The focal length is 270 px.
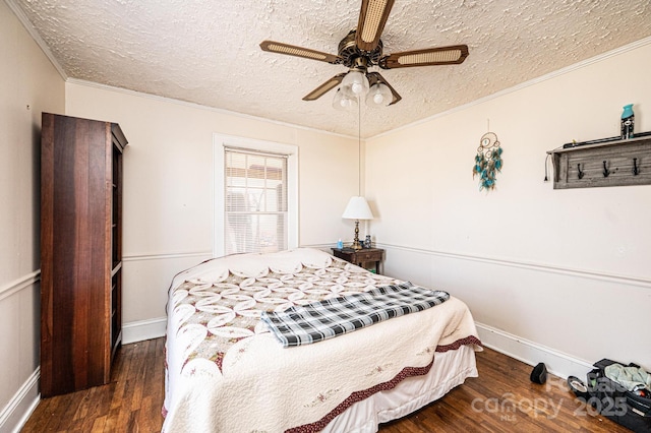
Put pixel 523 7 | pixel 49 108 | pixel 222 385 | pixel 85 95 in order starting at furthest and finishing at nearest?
pixel 85 95 > pixel 49 108 > pixel 523 7 > pixel 222 385

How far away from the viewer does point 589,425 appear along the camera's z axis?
168 centimetres

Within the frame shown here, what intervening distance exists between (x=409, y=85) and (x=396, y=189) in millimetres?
1533

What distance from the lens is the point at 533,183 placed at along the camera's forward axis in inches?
94.1

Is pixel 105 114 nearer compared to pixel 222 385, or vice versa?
pixel 222 385

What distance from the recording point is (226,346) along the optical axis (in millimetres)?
1324

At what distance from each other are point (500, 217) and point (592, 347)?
46.3 inches

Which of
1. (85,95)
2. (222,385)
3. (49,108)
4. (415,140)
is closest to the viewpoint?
(222,385)

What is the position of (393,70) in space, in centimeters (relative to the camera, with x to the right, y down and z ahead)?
(55, -118, 221)

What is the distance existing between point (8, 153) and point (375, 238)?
3694mm

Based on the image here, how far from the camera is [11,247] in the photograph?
1.62m

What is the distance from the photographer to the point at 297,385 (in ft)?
4.19

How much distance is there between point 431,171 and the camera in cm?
326

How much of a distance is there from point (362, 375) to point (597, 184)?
219cm

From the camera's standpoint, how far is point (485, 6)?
154 cm

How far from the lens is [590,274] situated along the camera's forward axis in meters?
2.06

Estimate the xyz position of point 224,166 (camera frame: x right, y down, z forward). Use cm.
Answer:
(-116, -58, 313)

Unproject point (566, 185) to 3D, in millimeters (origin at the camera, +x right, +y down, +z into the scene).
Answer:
(1923, -248, 2182)

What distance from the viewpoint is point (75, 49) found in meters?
1.99

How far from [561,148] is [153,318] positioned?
13.1 ft

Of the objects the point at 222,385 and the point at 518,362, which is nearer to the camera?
the point at 222,385

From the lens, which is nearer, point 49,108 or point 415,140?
point 49,108

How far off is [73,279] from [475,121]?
3.72m
